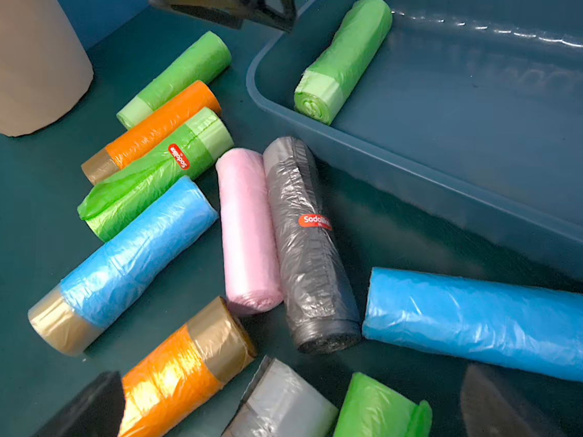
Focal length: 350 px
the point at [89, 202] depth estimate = 0.30 meters
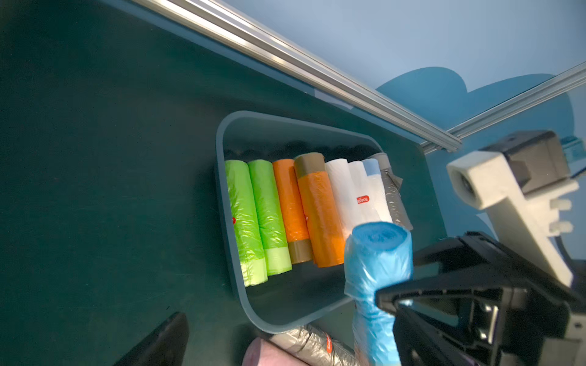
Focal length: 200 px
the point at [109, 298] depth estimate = 0.20 meters
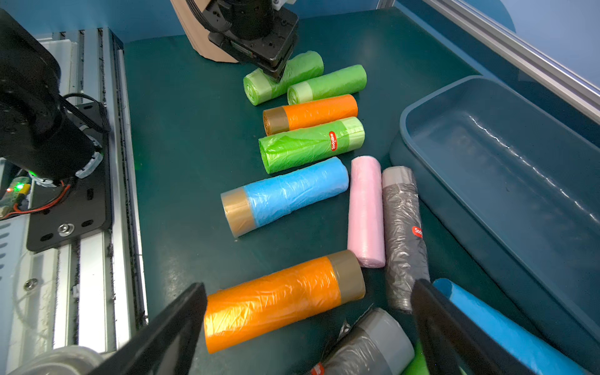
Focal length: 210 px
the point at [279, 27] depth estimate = 0.24 meters
